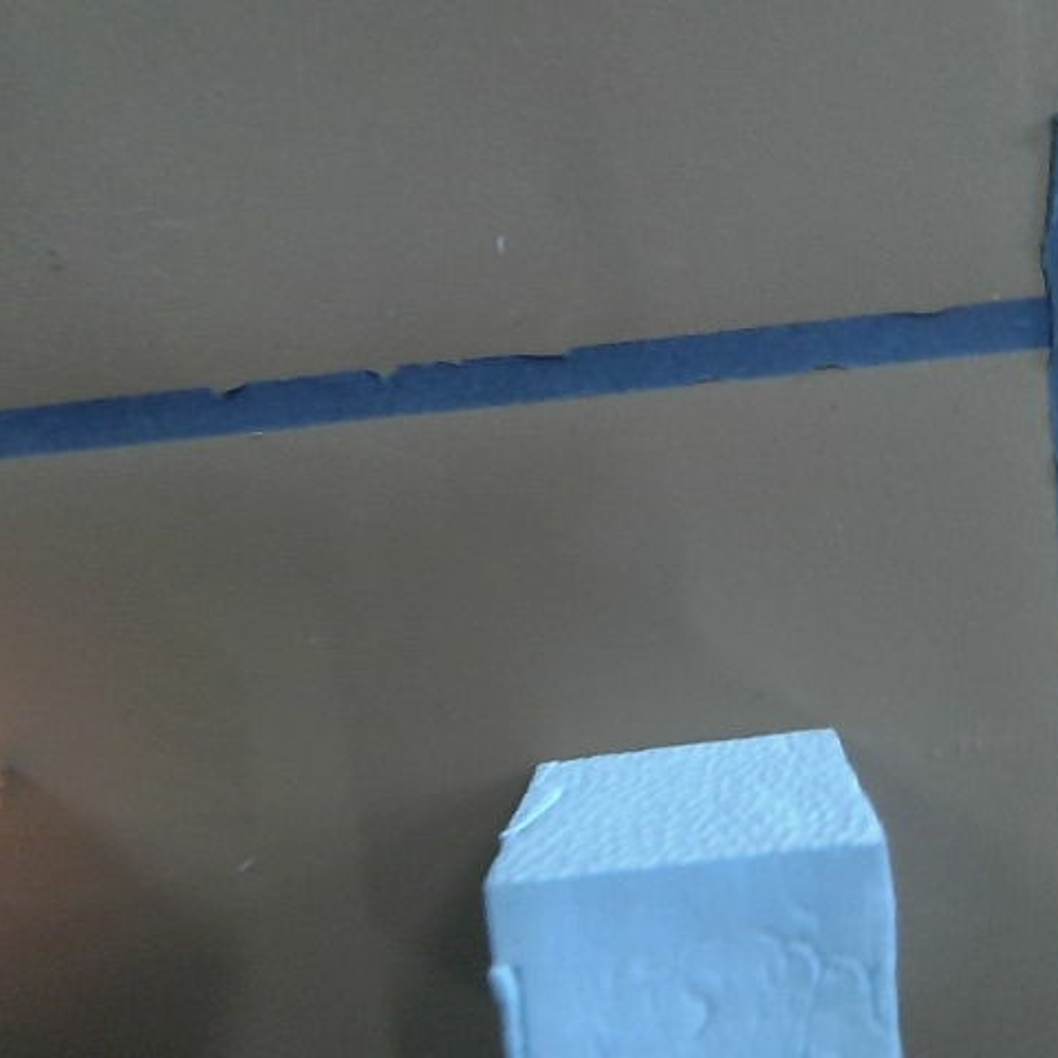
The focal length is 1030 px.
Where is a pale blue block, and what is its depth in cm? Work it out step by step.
Position in the image: (691, 898)
Edges: (488, 910), (891, 892)
Apparent span = √((891 − 488)² + (910 − 892)²) = 403 px
Actual span ≈ 5.9 cm
Distance = focal length × actual span / apparent span = 1030 × 5.9 / 403 = 15.1 cm
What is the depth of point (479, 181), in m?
0.202
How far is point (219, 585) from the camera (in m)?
0.209
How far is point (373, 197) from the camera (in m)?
0.203
